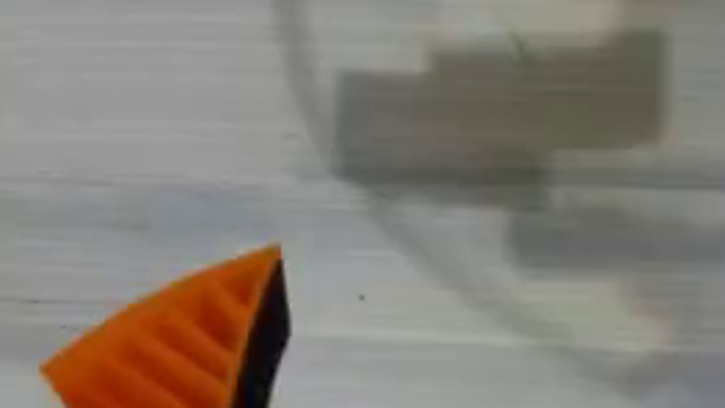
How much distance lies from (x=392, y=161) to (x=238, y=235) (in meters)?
0.057

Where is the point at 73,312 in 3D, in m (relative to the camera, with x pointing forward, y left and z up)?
(0.353, 0.095, -0.037)

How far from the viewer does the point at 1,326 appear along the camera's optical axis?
0.360 meters

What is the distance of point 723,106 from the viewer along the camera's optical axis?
287mm

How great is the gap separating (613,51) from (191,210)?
141mm

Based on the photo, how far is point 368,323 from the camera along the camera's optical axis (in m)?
0.336

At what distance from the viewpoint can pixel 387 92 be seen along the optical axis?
0.998ft

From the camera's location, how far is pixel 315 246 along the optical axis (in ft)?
1.076

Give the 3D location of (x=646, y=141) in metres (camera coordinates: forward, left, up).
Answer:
(0.296, -0.085, 0.019)

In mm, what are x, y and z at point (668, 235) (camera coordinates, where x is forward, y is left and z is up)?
(305, -96, -10)

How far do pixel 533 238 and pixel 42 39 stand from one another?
0.519 feet

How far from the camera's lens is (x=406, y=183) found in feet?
1.032

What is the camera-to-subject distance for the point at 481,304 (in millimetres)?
326

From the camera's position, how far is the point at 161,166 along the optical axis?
1.071 feet

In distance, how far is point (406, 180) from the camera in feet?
1.030
